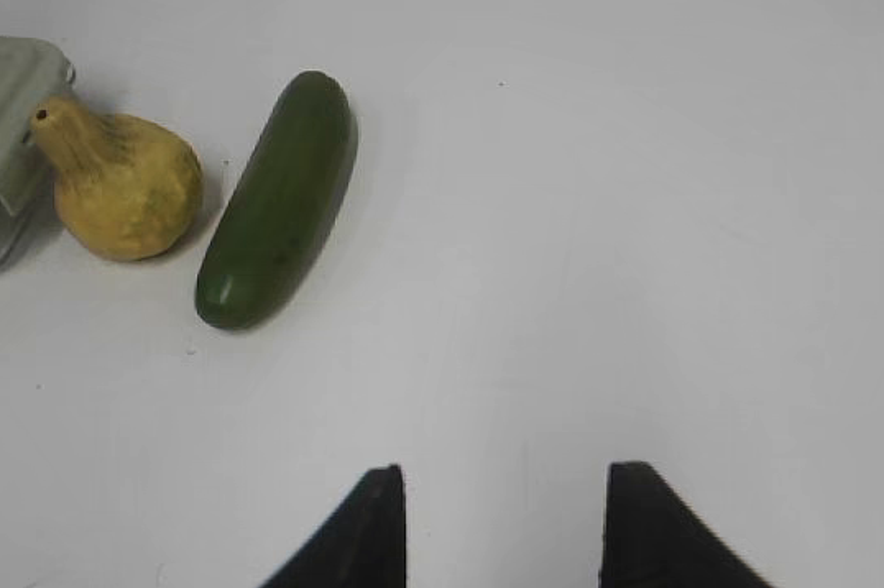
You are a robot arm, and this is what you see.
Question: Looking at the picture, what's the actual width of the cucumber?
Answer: Maybe 2.1 inches.

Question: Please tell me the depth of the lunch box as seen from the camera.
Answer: Estimated at 16.4 inches.

